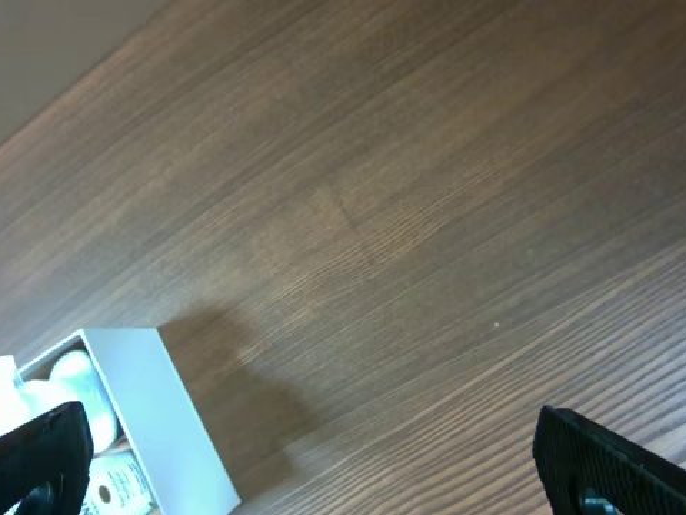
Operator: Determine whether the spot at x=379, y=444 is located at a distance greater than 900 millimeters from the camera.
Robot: No
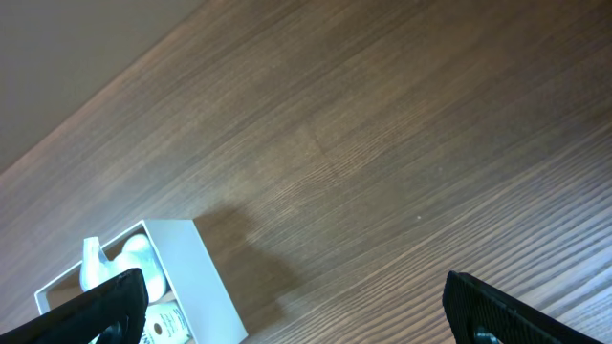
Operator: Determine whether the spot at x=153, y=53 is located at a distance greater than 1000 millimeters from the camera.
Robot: No
